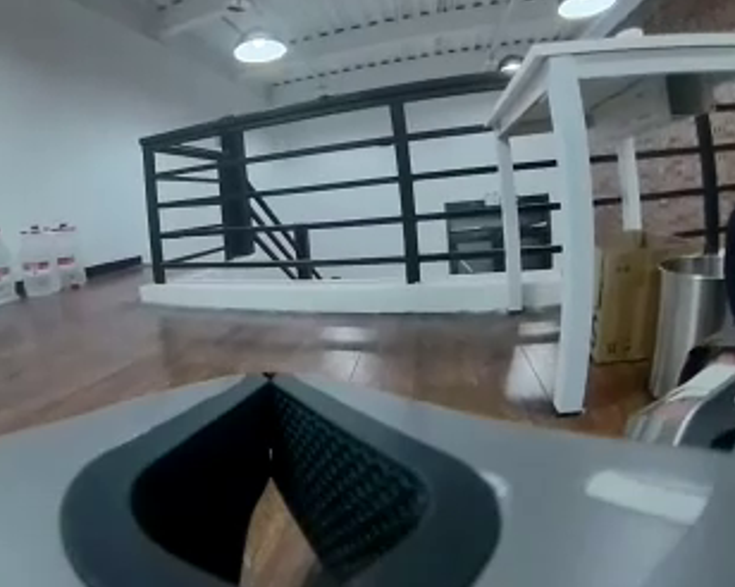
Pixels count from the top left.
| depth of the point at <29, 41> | 150.0 centimetres |
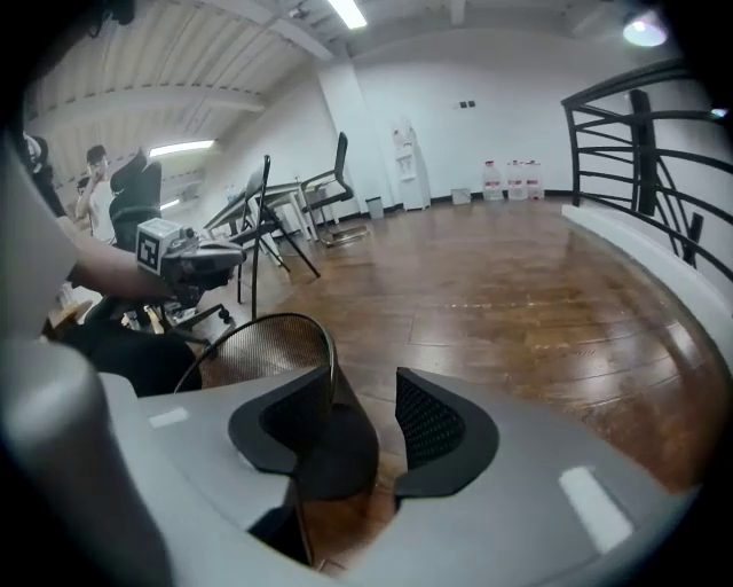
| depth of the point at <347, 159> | 218.2 centimetres |
